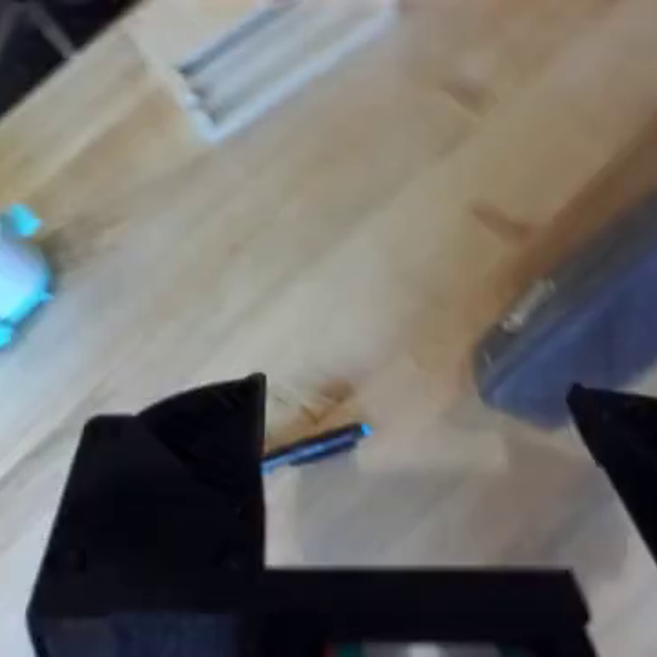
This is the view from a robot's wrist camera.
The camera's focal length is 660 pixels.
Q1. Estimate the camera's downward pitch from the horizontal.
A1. about 73 degrees

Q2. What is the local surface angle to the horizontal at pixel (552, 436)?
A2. about 0 degrees

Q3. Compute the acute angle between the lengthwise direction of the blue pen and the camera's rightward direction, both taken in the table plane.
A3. about 18 degrees

